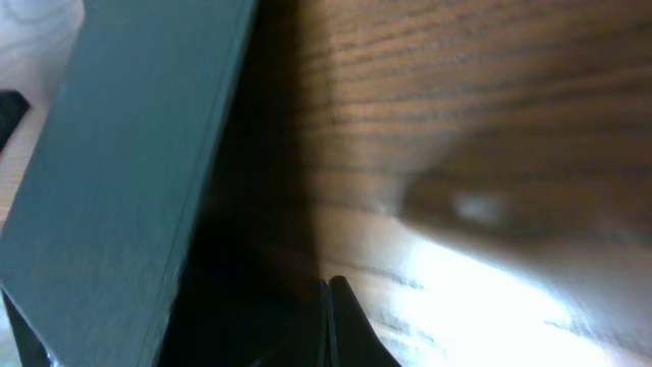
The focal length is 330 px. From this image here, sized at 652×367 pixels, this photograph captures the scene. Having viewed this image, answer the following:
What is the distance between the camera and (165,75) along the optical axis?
0.122 metres

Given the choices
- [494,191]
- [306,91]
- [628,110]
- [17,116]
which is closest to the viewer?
[628,110]

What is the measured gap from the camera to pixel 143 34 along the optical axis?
148 millimetres

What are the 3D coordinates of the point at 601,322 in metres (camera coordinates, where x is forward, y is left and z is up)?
(0.085, -0.072, -0.037)

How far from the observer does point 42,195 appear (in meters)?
0.172

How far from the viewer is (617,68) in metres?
0.074

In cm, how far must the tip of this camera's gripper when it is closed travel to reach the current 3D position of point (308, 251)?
5.1

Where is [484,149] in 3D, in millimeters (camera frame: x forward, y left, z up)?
(94, -46, 9)

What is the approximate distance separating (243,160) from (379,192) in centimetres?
7.3

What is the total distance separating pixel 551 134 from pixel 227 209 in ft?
0.479

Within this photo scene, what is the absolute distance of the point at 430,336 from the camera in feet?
0.382

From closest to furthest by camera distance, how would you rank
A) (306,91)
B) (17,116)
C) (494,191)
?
1. (494,191)
2. (306,91)
3. (17,116)

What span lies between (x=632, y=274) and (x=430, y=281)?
0.170 ft

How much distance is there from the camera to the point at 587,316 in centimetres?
8.7

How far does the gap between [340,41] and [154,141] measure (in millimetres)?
73

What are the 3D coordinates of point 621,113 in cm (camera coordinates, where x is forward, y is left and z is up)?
(7.5, -6.8, 1.6)

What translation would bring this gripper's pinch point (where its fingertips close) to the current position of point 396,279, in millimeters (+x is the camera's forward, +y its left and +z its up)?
(26, -27, -1)

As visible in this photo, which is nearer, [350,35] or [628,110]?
[628,110]

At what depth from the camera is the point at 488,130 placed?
93 mm

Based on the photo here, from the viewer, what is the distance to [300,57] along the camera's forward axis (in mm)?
128

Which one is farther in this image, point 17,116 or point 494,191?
point 17,116

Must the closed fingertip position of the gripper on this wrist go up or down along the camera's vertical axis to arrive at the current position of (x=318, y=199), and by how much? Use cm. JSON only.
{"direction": "up", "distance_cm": 2.8}

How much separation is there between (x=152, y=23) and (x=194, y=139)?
3.24 inches

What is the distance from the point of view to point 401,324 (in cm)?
12.3

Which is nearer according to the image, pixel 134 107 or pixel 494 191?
pixel 494 191

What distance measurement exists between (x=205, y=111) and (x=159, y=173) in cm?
2.6

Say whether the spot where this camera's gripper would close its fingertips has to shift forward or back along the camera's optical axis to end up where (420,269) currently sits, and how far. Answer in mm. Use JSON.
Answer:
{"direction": "forward", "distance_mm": 19}
